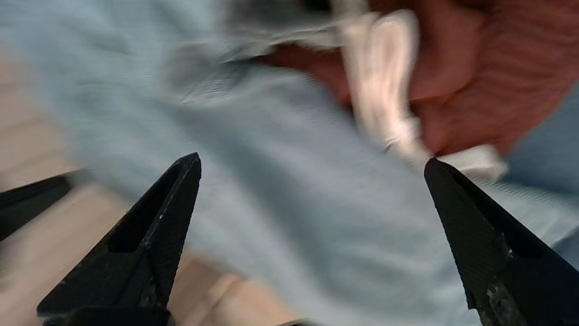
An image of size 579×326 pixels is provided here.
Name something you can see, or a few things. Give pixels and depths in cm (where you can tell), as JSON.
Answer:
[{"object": "white cord", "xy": [384, 90]}, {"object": "rust-brown garment", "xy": [475, 68], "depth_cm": 12.3}, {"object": "denim", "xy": [280, 203], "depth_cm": 23.3}]

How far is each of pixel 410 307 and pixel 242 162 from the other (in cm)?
16.8

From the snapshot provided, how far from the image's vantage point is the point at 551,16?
0.344 feet

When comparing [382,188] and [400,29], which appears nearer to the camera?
[400,29]

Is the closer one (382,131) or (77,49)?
(382,131)

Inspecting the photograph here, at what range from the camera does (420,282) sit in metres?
0.205

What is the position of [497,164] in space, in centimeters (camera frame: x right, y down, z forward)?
(10.6, 0.0, 14.8)

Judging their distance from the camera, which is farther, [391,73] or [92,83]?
[92,83]

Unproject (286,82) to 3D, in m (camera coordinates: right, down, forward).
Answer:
(-0.003, -0.050, 0.179)

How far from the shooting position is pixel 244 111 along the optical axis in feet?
0.691

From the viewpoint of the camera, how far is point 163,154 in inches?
10.90

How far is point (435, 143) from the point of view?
0.143 meters

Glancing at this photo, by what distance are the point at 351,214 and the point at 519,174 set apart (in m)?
0.101

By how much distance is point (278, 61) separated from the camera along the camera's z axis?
176mm

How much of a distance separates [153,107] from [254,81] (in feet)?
0.385

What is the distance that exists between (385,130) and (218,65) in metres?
0.117

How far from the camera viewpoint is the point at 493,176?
15.2 centimetres

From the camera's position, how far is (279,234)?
243 mm
